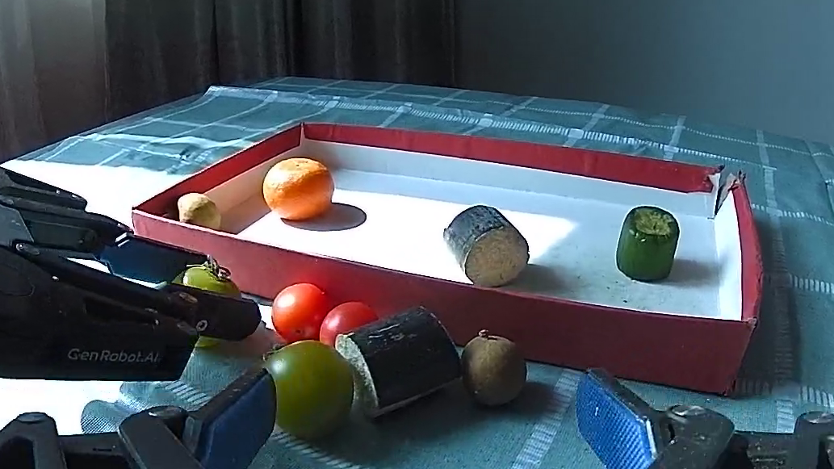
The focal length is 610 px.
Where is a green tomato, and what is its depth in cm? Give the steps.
Location: (313, 378)
Edge pixels: (303, 341), (321, 437)
Span in the image = √((321 − 303)² + (437 − 341)²) = 98 px
True span ≈ 3.4 cm
Depth = focal length × true span / span in the image = 610 × 3.4 / 98 = 21.2 cm
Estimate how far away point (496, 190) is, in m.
0.413
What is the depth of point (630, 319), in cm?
21.7
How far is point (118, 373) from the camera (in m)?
0.158
